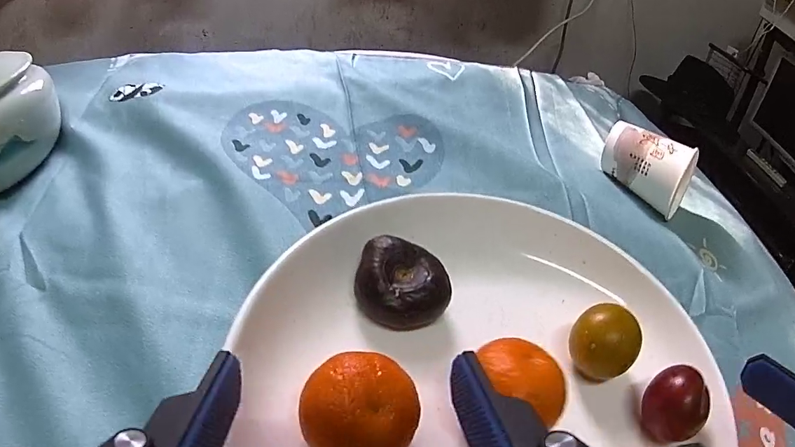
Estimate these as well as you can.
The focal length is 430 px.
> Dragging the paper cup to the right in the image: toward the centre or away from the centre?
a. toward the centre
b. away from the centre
b
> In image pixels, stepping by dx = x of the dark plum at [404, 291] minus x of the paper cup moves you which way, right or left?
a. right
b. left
b
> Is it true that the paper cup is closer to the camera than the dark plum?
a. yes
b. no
b
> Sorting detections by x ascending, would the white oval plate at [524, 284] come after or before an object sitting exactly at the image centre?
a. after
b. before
a
